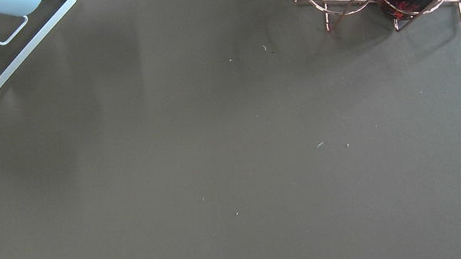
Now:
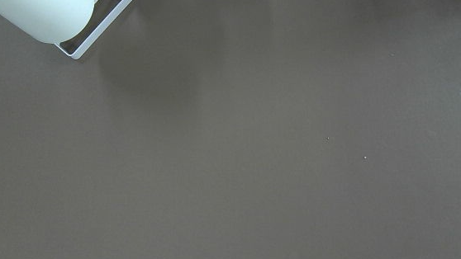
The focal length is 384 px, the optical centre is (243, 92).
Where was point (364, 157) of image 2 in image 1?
[236, 215]
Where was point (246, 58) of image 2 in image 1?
[122, 130]
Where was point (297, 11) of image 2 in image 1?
[169, 80]
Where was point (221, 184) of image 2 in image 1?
[103, 256]
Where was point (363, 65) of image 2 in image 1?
[231, 128]
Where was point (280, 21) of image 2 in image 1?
[153, 92]
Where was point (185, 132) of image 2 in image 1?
[65, 209]
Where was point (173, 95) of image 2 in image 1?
[51, 173]
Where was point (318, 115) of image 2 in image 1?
[192, 179]
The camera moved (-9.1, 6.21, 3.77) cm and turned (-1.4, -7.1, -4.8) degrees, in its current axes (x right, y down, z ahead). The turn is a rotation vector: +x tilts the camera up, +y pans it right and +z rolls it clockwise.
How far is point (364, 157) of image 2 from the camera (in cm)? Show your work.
Same point in image 1: (236, 215)
Lens distortion: small
Corrected for the turn = (236, 215) rotated by (1.4, 7.1, 4.8) degrees = (274, 206)
Shift in x = 274 - 364 = -90 px
Pixels from centre = 274 - 243 = 31 px
Depth = (focal length * move right - pixels from centre * move ahead) / shift = (384 * (-9.1) - 31 * 3.77) / (-90) = (-3494.4 - 116.87) / (-90) = -3611.27 / (-90) = 40.1 cm
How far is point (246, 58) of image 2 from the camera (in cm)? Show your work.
Same point in image 1: (122, 130)
Lens distortion: small
Corrected for the turn = (122, 130) rotated by (1.4, 7.1, 4.8) degrees = (170, 112)
Shift in x = 170 - 246 = -76 px
Pixels from centre = 170 - 243 = -73 px
Depth = (focal length * move right - pixels from centre * move ahead) / shift = (384 * (-9.1) - (-73) * 3.77) / (-76) = (-3494.4 - (-275.21)) / (-76) = -3219.19 / (-76) = 42.4 cm
